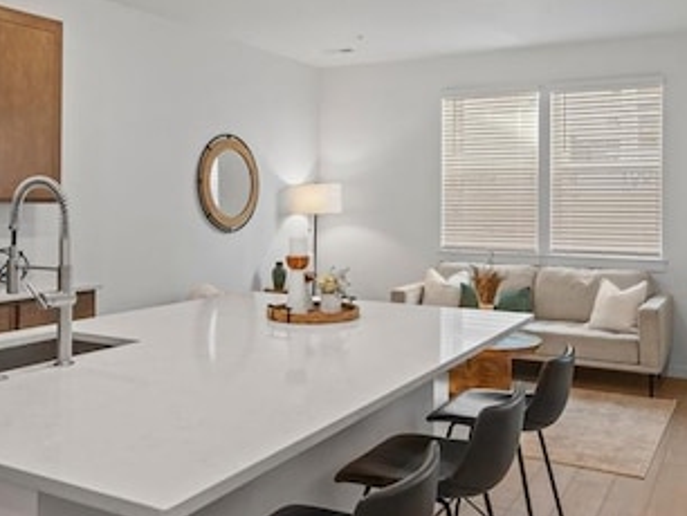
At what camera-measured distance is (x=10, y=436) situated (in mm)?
1469

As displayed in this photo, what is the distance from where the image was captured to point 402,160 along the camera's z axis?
7.14 meters

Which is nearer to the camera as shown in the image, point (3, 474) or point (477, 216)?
point (3, 474)

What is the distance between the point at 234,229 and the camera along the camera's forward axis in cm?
623

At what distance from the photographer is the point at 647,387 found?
5598 millimetres

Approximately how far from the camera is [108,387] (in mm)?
1875

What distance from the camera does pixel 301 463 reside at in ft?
7.34

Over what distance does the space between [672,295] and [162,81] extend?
4.25 metres

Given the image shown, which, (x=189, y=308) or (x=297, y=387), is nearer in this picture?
(x=297, y=387)

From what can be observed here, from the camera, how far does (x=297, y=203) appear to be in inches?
272

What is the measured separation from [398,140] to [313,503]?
5203 millimetres

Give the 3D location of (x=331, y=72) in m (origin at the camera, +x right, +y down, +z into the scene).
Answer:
(-0.12, -1.85, 7.42)

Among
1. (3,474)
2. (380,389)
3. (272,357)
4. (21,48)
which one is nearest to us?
(3,474)

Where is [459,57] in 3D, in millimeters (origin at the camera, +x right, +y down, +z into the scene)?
(1052, -1833, 6743)

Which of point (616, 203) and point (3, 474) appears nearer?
point (3, 474)

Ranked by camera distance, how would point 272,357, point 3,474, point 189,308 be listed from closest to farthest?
1. point 3,474
2. point 272,357
3. point 189,308

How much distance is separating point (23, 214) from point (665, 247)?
4.70m

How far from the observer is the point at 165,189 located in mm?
5520

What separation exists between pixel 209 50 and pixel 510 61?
2600 mm

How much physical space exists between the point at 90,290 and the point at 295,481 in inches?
100

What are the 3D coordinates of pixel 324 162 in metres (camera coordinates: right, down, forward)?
(-0.19, -0.97, 7.53)

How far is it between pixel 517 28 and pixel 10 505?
5.15 m

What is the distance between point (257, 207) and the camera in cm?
657
